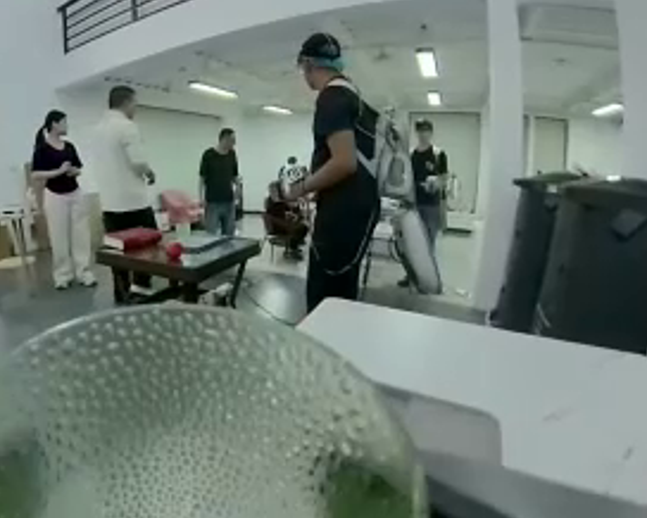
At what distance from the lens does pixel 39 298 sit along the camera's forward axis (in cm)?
233.8

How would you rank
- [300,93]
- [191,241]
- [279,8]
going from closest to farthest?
[191,241] → [279,8] → [300,93]

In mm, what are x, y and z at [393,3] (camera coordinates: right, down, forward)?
(708, -2025, 2748)

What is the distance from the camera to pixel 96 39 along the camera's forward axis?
3.672 m

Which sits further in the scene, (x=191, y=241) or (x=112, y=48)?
(x=112, y=48)

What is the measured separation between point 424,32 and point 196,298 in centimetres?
351.5

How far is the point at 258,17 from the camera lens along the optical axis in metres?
3.039

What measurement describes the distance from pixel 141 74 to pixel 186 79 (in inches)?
31.61

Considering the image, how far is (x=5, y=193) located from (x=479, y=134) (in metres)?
7.923

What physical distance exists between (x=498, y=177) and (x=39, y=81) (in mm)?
5638

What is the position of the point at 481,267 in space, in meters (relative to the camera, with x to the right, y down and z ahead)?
(1.176, 0.057, 2.809)

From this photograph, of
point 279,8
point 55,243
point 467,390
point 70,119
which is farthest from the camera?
point 70,119

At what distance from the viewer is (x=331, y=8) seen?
2842mm

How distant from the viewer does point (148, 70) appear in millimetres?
4147

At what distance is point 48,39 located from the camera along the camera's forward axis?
376.4 centimetres

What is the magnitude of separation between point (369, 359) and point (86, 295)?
2.784 m

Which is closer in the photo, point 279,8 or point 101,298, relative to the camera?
point 101,298

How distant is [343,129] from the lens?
1.441 metres

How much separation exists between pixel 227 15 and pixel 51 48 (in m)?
3.157

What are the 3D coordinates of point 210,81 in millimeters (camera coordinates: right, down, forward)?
(-1562, -2768, 5076)

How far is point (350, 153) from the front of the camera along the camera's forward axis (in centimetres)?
145.6

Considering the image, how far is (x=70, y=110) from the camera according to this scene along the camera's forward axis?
4.323m
